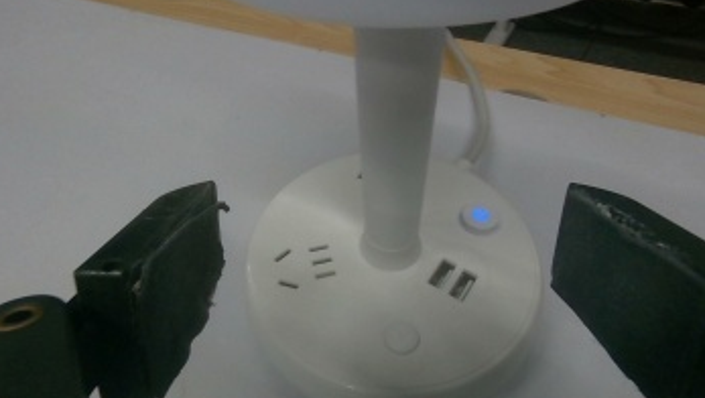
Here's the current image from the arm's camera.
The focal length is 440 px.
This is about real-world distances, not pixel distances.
line length the point at 372,124 to the point at 70,163 ... 0.219 m.
distance from camera to the point at 108,76 ... 0.323 m.
nearer the camera, the point at 452,309 or the point at 559,329 ... The point at 452,309.
farther object (the point at 175,7 | the point at 372,124) ... The point at 175,7.
3D distance between the point at 559,329 and the point at 452,309 ... 0.060 m.
